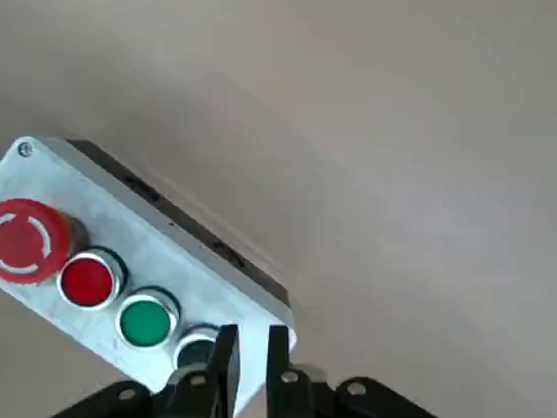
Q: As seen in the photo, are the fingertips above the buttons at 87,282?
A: No.
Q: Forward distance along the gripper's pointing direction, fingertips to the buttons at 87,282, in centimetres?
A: Around 3.0 centimetres to go.
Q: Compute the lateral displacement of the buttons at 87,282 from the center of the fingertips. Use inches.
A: 3.2 inches to the left to line up with the buttons at 87,282.
